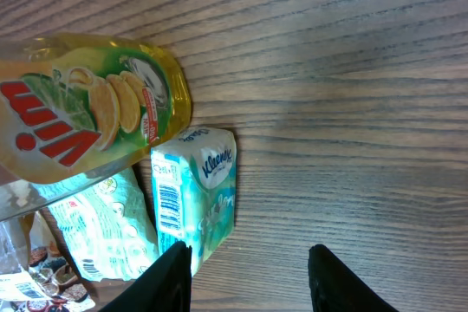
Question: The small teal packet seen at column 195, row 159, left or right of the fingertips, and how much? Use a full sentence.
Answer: The left/right gap between the gripper fingers and the small teal packet seen at column 195, row 159 measures 3.0 cm to the left.

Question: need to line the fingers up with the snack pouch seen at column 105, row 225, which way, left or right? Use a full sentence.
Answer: Compared with the jaws, the snack pouch seen at column 105, row 225 is off to the left.

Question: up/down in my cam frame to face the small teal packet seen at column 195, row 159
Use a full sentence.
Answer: To face the small teal packet seen at column 195, row 159 head-on, the arm should shift in its camera frame up.

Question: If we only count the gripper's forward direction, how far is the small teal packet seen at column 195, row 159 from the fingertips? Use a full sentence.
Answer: The gripper's remaining advance to be level with the small teal packet seen at column 195, row 159 is 5.1 cm.

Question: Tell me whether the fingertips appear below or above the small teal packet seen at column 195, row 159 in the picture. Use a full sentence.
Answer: In the picture, the fingertips are below the small teal packet seen at column 195, row 159.

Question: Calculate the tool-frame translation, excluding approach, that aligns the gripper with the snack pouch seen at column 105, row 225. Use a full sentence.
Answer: The sideways and vertical offset from the gripper's axis to the snack pouch seen at column 105, row 225 is 11.2 cm to the left and 6.2 cm down.

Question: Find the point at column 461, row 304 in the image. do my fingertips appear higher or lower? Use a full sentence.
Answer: In the image, the fingertips appear higher than the point at column 461, row 304.

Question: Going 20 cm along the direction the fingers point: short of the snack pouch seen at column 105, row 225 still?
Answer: no

